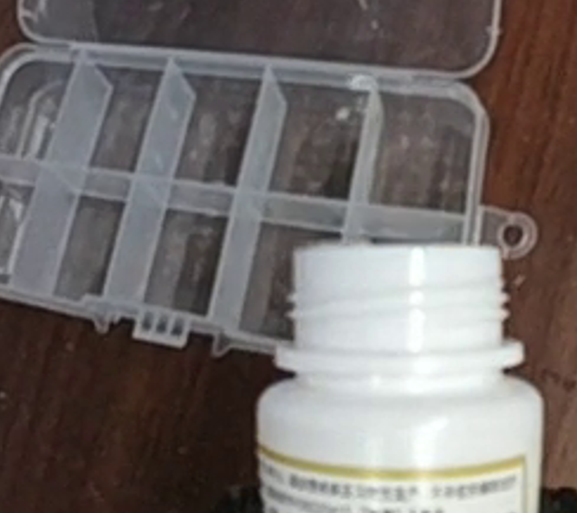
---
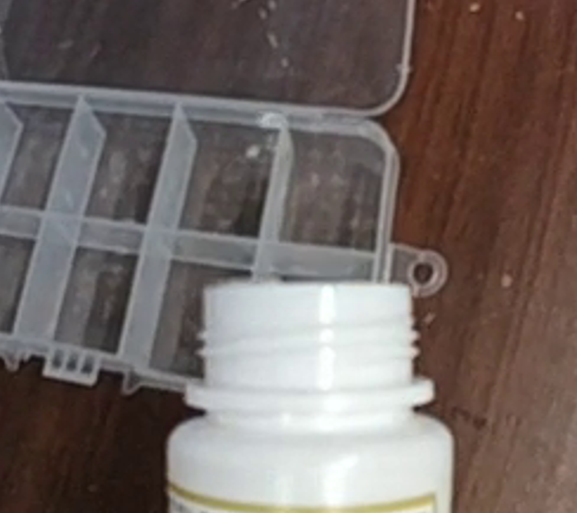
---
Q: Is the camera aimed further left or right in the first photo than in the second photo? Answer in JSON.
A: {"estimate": "left"}
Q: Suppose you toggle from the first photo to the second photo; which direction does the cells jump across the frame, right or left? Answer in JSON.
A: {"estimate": "left"}
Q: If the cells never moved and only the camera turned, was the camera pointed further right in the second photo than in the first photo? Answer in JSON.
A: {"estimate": "yes"}
